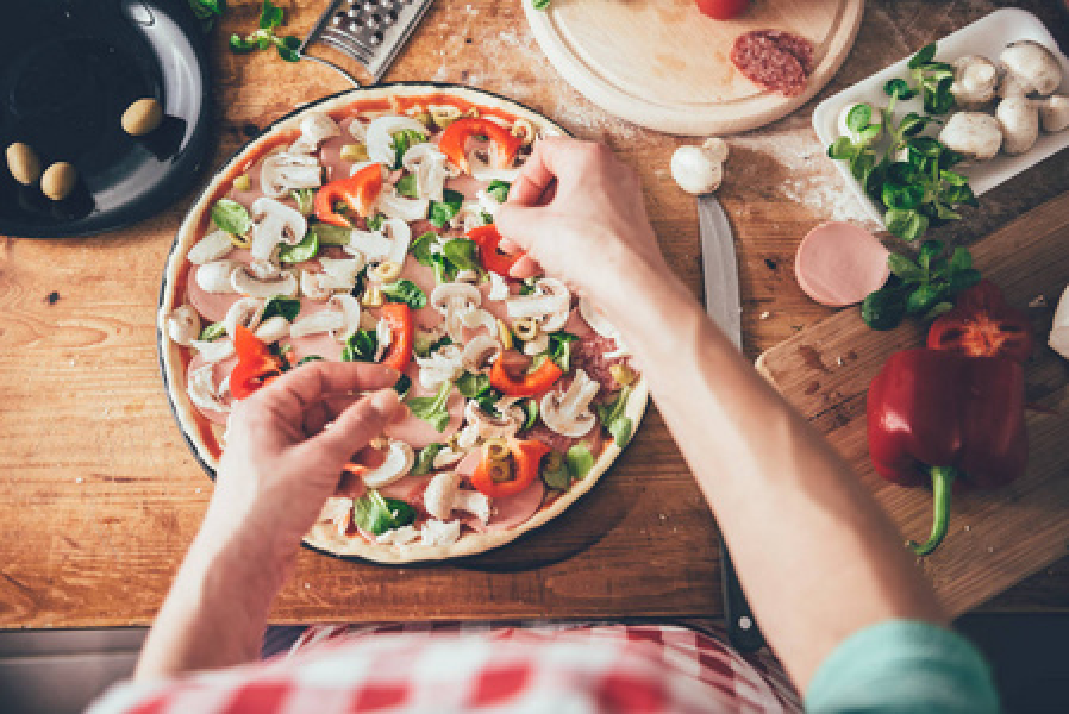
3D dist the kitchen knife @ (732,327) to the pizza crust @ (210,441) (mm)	352
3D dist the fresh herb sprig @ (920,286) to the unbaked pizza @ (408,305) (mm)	334
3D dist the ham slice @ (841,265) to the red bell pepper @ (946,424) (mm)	128
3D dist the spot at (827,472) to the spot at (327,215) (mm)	379
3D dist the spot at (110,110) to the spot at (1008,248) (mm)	628
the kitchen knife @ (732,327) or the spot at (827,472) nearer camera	spot at (827,472)
